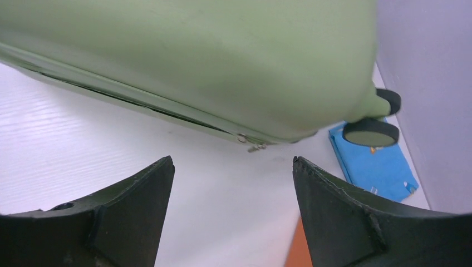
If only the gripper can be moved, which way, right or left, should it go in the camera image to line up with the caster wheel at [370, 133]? right
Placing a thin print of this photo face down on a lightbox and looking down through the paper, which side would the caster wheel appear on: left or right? left
